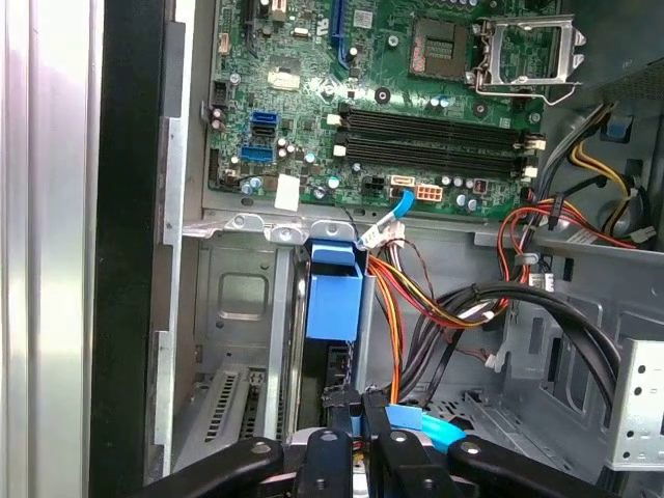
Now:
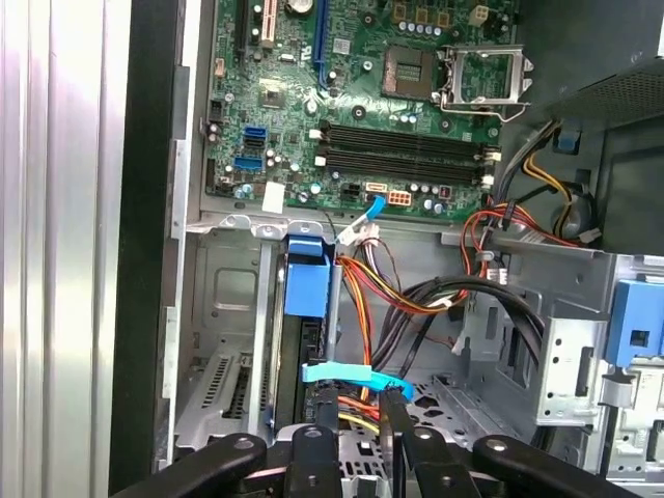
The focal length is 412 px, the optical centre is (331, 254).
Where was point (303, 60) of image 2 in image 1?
[319, 35]
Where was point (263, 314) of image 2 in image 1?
[279, 337]
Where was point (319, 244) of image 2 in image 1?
[349, 250]
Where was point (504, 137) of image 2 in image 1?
[546, 124]
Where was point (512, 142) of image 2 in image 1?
[553, 130]
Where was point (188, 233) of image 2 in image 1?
[185, 237]
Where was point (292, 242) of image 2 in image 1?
[316, 248]
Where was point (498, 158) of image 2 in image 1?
[542, 146]
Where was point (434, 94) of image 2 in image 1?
[468, 74]
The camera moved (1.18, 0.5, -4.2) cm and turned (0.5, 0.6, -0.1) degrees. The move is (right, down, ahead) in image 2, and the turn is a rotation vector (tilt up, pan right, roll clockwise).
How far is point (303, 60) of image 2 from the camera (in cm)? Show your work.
Same point in image 1: (319, 35)
Lens distortion: small
With the camera's turn undone = (319, 35) rotated by (-0.5, -0.6, 0.1) degrees = (315, 39)
Parallax in y = 39 - 60 = -21 px
Pixels from centre = 39 - 254 = -215 px
Depth = (focal length · move down - pixels from centre · move ahead) / parallax = (412 · 0.5 - (-215) · (-4.2)) / (-21) = (206 - 903) / (-21) = -697 / (-21) = 33.2 cm
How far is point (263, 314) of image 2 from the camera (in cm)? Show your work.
Same point in image 1: (279, 337)
Lens distortion: small
With the camera's turn undone = (279, 337) rotated by (-0.5, -0.6, 0.1) degrees = (274, 341)
Parallax in y = 341 - 314 = 27 px
Pixels from centre = 341 - 254 = 87 px
Depth = (focal length · move down - pixels from centre · move ahead) / parallax = (412 · 0.5 - 87 · (-4.2)) / 27 = (206 - (-365.4)) / 27 = 571.4 / 27 = 21.2 cm
